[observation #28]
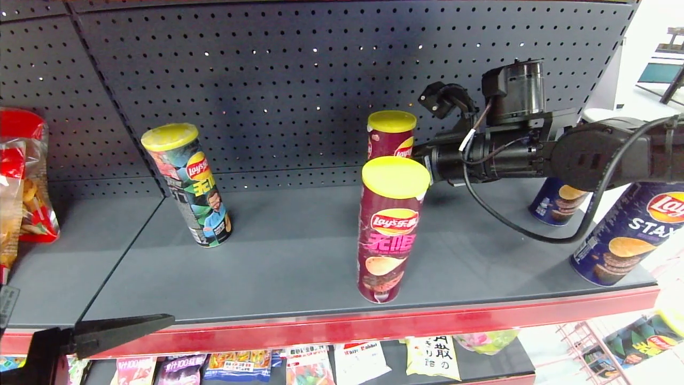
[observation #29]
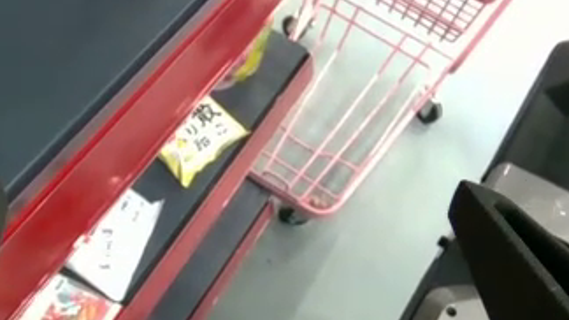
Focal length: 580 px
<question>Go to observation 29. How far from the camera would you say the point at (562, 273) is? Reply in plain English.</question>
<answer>10.4 cm from the camera.</answer>
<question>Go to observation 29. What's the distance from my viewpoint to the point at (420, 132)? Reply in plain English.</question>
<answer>Roughly 165.2 cm.</answer>
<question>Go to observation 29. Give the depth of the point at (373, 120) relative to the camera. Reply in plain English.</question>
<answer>Roughly 159.2 cm.</answer>
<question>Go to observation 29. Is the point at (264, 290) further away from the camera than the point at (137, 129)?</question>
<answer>Yes.</answer>
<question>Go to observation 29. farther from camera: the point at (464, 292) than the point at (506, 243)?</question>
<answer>Yes.</answer>
